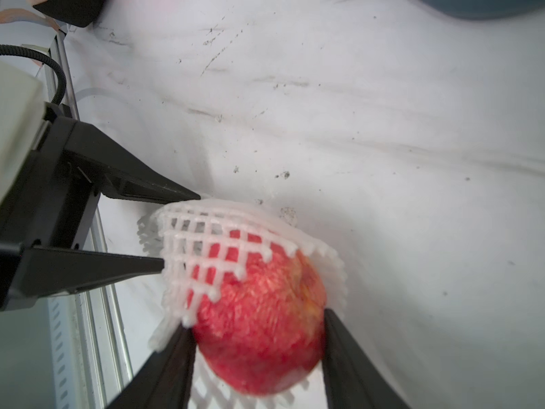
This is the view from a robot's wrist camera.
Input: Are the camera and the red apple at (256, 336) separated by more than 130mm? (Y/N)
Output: N
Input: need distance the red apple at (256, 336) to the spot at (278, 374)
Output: The estimated distance from the spot at (278, 374) to the red apple at (256, 336) is 13mm.
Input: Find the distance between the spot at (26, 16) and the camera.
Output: The spot at (26, 16) sits 393mm from the camera.
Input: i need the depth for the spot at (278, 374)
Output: In this image, the depth of the spot at (278, 374) is roughly 76mm.
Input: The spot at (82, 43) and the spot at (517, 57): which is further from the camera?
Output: Of the spot at (82, 43) and the spot at (517, 57), the one sitting further away is the spot at (82, 43).
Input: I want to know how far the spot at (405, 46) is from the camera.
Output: Measured from the camera, the spot at (405, 46) is 119mm away.
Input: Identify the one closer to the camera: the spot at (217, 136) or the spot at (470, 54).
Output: Of the spot at (217, 136) and the spot at (470, 54), nearest the camera position is the spot at (470, 54).
